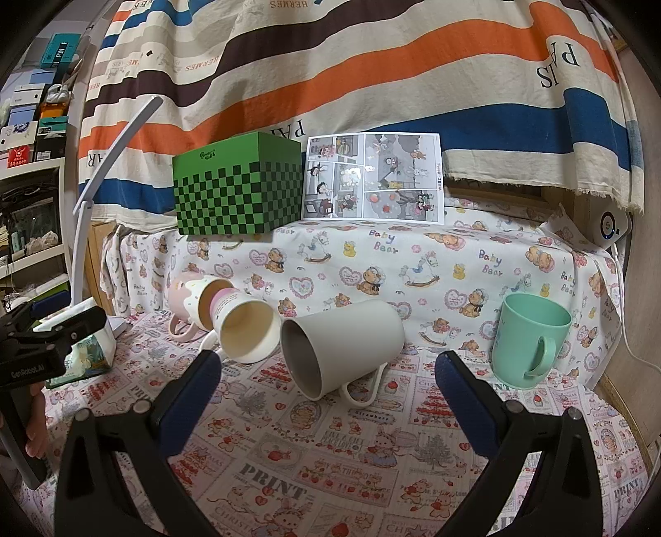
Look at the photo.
<question>Compared to the spot at pixel (515, 326), how much farther from the lens is the spot at pixel (302, 304) (inches)? Round it. Digits only.</question>
<answer>6</answer>
<question>what is distance of the spot at pixel (528, 218) to the camera
Answer in inches. Round it. Digits only.</question>
<answer>12</answer>
<question>What's the range from the camera to the spot at pixel (394, 279) (inches)? Round it. Digits only.</question>
<answer>11</answer>
<question>How far into the scene is the spot at pixel (511, 210), counting from the camera (inches)? Round it. Digits only.</question>
<answer>13</answer>
<question>the depth at the spot at pixel (231, 206) (inches)? Round it. Digits only.</question>
<answer>12</answer>
<question>Camera distance of the spot at pixel (201, 189) (inches)? Round it. Digits only.</question>
<answer>12</answer>
<question>If you measured straight from the spot at pixel (515, 326) to the spot at pixel (528, 218) with a ruler, what would you get (inches)? Round it. Digits only.</question>
<answer>9</answer>
<question>What is the true 3D distance from the spot at pixel (302, 304) to the spot at pixel (201, 189) (inches)? Round it. Digits only.</question>
<answer>9</answer>
